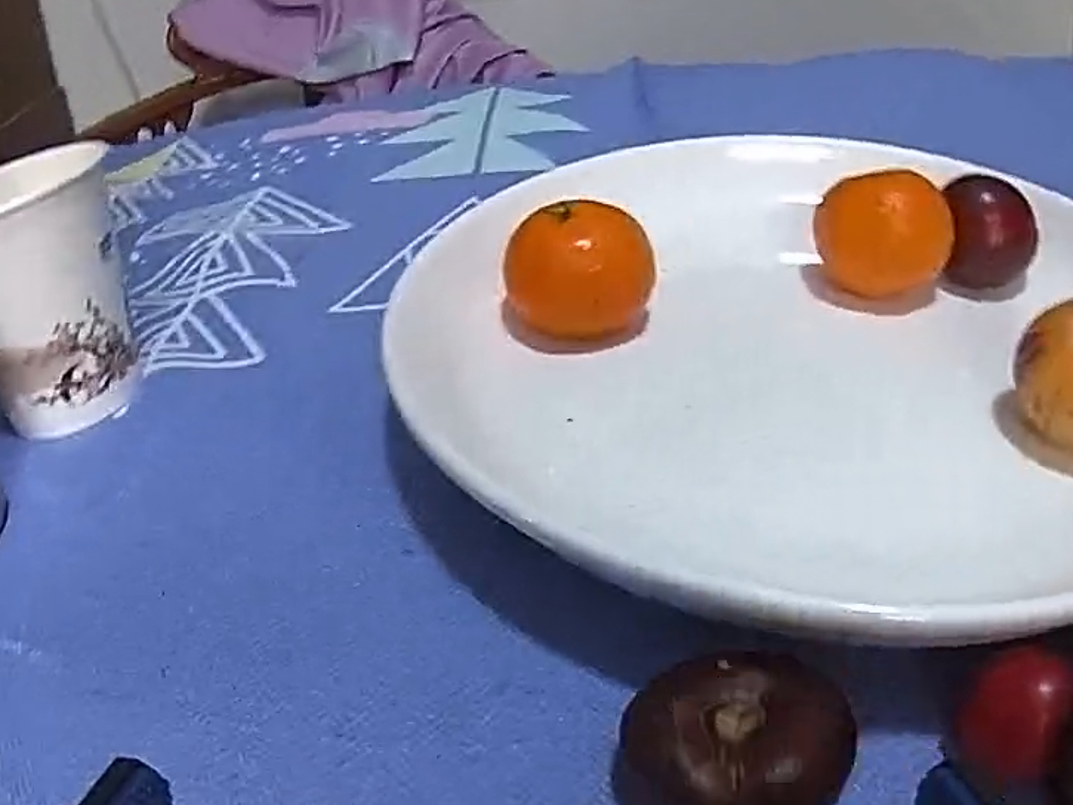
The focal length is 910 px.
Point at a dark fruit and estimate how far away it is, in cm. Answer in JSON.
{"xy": [740, 740], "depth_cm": 14.4}
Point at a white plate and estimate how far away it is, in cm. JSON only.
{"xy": [789, 459], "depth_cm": 23.1}
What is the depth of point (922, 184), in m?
0.27
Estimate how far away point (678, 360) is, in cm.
26.9
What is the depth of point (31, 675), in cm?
19.8
